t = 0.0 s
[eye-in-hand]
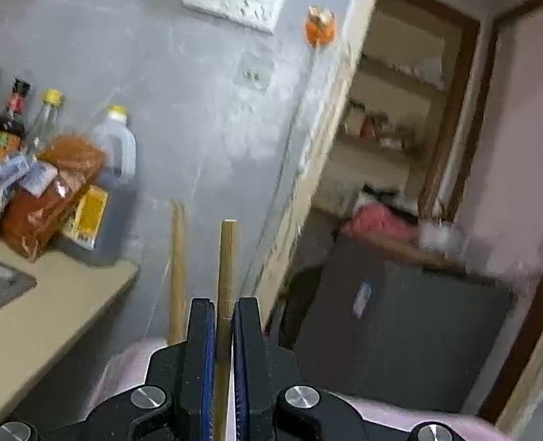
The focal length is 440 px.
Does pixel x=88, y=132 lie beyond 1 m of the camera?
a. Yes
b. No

b.

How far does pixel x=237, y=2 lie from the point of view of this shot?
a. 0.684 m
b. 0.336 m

a.

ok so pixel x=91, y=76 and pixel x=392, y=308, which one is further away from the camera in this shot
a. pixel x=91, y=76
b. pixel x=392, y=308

b.

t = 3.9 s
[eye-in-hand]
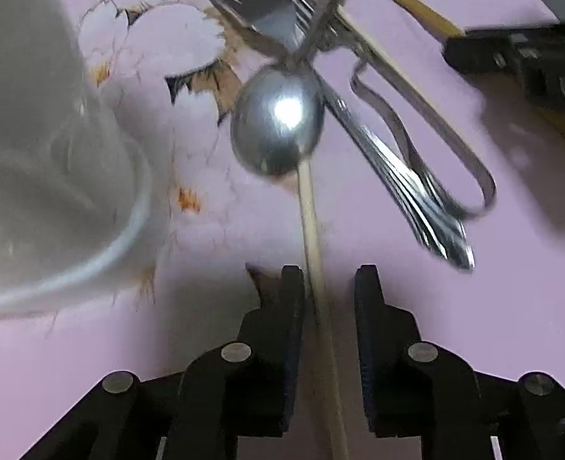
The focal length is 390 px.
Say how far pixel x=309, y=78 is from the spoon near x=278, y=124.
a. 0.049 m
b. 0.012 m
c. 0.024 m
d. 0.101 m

c.

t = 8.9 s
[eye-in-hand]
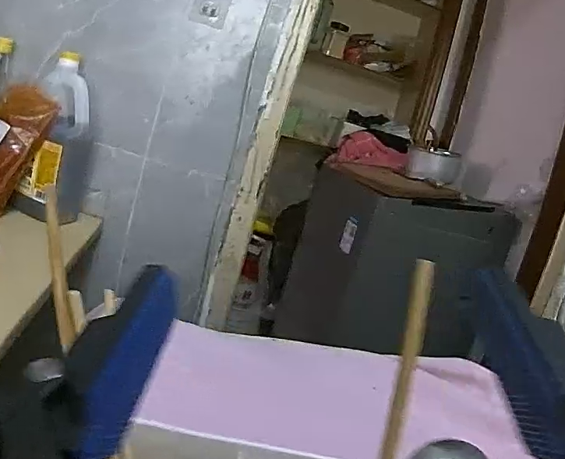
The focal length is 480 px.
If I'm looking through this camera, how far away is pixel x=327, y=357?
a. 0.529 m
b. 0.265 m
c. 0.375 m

a.

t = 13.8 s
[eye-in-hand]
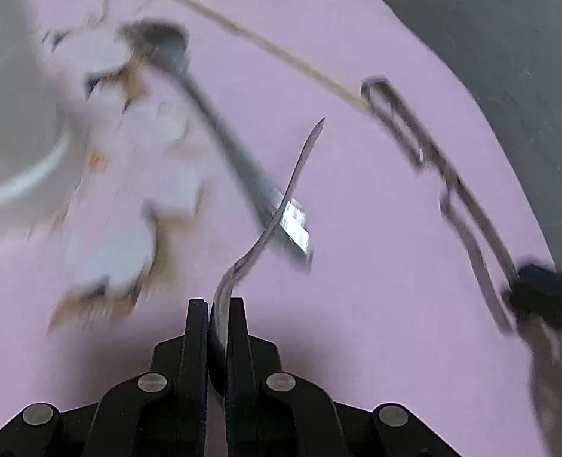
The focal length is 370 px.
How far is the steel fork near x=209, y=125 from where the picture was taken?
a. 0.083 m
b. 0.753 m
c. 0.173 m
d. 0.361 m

c.

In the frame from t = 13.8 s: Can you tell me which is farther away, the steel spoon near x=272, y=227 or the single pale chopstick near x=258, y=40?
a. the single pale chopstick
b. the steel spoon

a.

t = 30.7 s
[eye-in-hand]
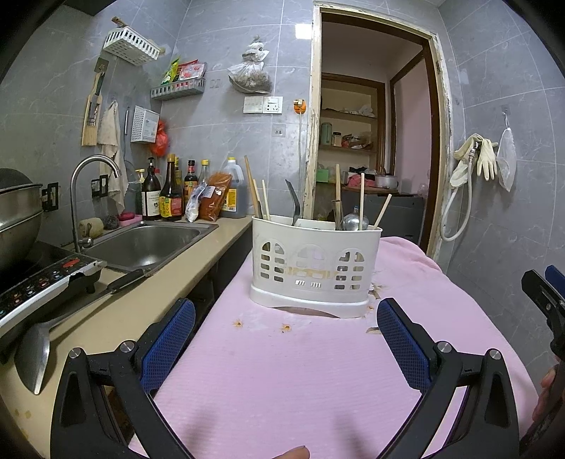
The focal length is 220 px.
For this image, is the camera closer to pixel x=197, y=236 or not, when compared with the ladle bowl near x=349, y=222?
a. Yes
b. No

b.

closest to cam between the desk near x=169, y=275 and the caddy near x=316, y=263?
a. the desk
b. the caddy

b.

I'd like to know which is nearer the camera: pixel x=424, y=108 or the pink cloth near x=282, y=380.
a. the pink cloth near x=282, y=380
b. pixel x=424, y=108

a.

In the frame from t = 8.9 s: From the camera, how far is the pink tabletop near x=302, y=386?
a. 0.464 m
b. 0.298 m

a.

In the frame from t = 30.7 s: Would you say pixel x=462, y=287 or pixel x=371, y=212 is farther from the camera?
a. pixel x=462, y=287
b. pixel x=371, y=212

b.

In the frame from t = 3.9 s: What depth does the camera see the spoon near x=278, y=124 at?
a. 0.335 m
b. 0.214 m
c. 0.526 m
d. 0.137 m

d.

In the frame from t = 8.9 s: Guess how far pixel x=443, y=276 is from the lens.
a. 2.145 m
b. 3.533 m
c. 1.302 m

c.

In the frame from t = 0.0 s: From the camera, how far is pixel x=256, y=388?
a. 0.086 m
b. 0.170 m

a.

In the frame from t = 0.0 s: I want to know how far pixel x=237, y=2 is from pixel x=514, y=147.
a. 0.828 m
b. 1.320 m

b.

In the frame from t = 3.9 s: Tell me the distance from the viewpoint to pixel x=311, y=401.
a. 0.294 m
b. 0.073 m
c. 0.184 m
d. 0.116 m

d.

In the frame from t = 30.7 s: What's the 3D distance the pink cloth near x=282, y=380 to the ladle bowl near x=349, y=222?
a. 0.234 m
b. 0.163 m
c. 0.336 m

a.

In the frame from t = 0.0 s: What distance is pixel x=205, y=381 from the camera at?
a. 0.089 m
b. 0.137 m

a.

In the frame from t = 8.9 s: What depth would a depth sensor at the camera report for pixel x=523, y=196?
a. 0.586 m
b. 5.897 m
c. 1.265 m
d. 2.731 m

c.

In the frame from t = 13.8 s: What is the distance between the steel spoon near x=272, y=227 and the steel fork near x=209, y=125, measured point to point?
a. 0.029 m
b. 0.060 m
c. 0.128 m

b.

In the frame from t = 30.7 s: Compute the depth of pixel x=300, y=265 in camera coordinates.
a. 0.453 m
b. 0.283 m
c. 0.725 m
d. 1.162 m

b.

